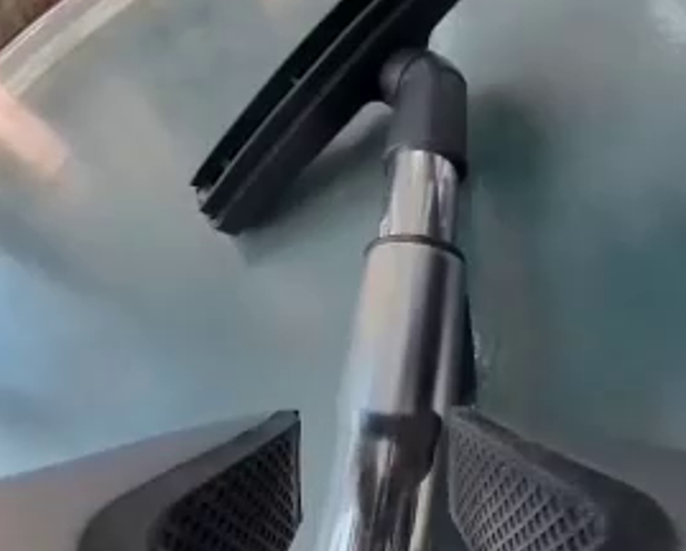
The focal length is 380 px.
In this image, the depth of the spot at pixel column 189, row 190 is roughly 25.7 cm.
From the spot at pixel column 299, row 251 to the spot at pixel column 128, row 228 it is 14.3 cm.
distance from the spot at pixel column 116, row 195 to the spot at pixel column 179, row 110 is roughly 9.4 cm
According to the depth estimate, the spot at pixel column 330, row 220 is 21.0 cm from the camera.
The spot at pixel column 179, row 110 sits 31.3 cm from the camera.
